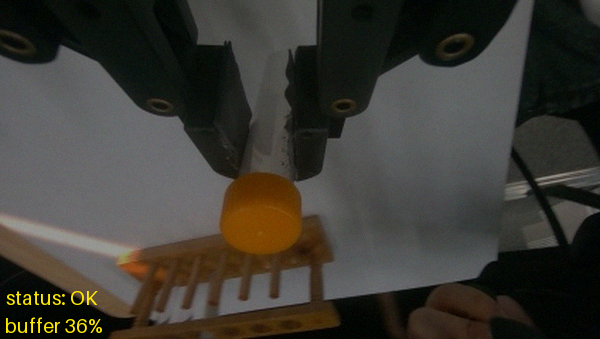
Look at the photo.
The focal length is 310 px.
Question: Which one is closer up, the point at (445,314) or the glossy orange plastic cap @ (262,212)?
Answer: The glossy orange plastic cap @ (262,212).

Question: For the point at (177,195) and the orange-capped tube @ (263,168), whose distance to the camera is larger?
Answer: The point at (177,195).

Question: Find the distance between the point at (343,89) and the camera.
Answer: 6.5 cm.

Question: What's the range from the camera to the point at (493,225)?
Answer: 32.6 cm.

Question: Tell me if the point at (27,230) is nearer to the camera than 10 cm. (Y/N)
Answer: N.

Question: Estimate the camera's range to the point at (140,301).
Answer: 31.8 cm.

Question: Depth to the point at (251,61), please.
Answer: 20.6 cm.

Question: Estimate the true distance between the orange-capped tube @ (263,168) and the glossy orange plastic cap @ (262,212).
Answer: 1.4 cm.

